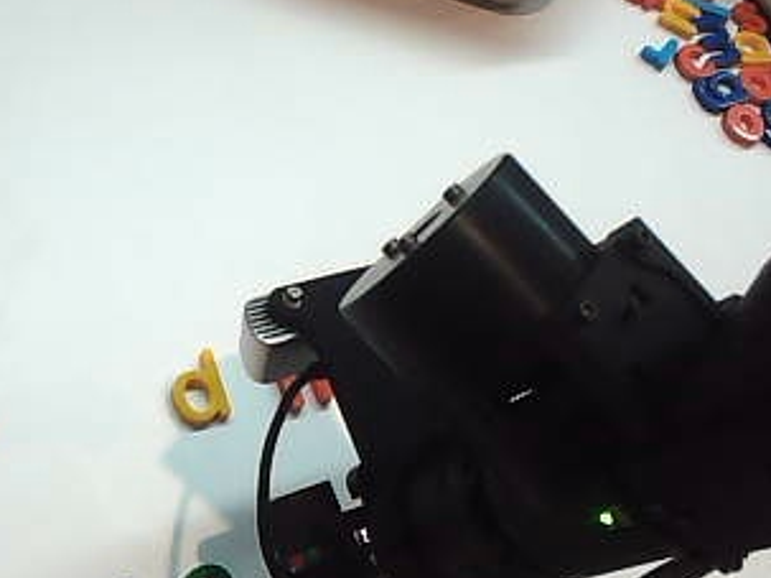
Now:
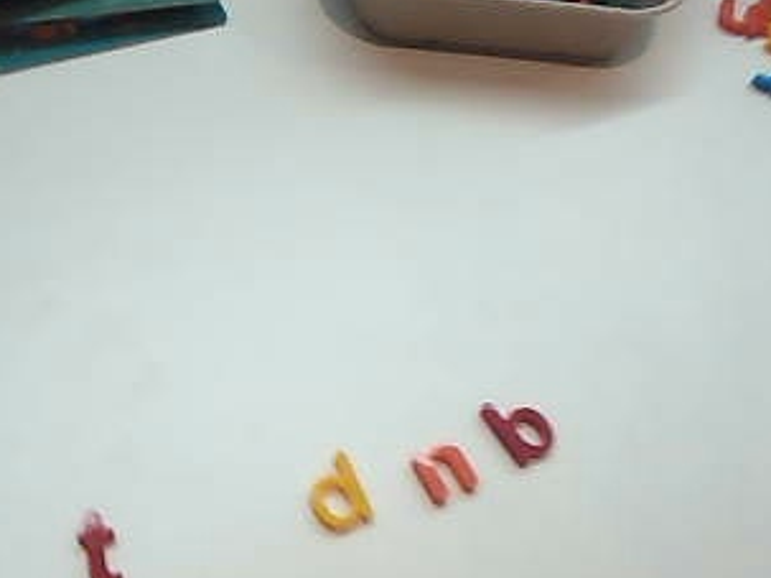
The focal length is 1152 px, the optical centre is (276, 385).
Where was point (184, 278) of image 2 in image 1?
[71, 156]
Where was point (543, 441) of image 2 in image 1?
hidden
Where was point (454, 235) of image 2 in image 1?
[342, 155]
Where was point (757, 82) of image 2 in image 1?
[644, 53]
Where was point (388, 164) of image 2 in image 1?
[288, 74]
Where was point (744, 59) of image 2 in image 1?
[636, 29]
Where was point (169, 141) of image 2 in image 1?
[72, 13]
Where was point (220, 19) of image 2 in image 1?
out of view
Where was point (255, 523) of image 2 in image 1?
[114, 407]
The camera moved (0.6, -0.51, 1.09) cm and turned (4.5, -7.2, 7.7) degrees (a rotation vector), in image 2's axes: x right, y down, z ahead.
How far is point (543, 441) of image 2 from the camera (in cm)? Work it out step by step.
In image 1: hidden, so can't triangulate
Depth ≈ 50.9 cm
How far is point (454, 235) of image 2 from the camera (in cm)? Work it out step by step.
In image 1: (342, 155)
Lens distortion: small
Without the rotation = (342, 155) rotated by (-4.5, 7.2, -7.7) degrees = (461, 229)
Shift in x = 461 - 454 = 7 px, too small to triangulate
Depth ≈ 56.5 cm
